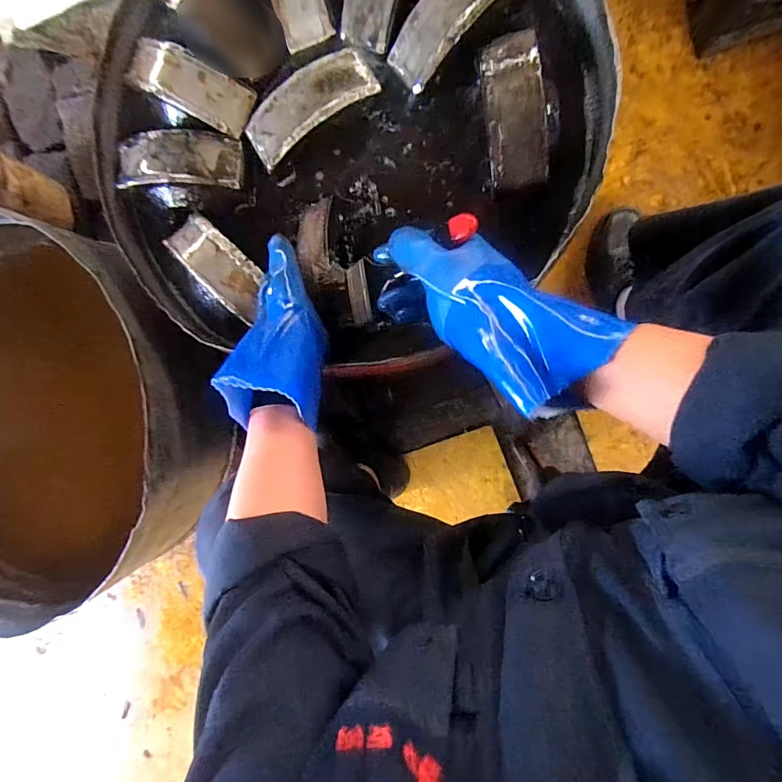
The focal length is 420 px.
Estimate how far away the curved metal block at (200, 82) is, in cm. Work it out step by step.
Opposite edges: (134, 53), (250, 115)
Real size: about 15.1 cm
Size in pixels = sqrt((250 - 134)^2 + (115 - 53)^2) = 132 px
Distance = focal length * real size / size in pixels = 420 * 15.1 / 132 = 48.0 cm
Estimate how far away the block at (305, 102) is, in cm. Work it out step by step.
Opposite edges: (251, 144), (366, 61)
Real size: about 15.9 cm
Size in pixels = sqrt((366 - 251)^2 + (144 - 61)^2) = 142 px
Distance = focal length * real size / size in pixels = 420 * 15.9 / 142 = 47.0 cm
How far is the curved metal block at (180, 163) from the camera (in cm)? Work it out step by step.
Opposite edges: (119, 159), (244, 160)
Real size: about 14.5 cm
Size in pixels = sqrt((244 - 119)^2 + (160 - 159)^2) = 125 px
Distance = focal length * real size / size in pixels = 420 * 14.5 / 125 = 48.7 cm
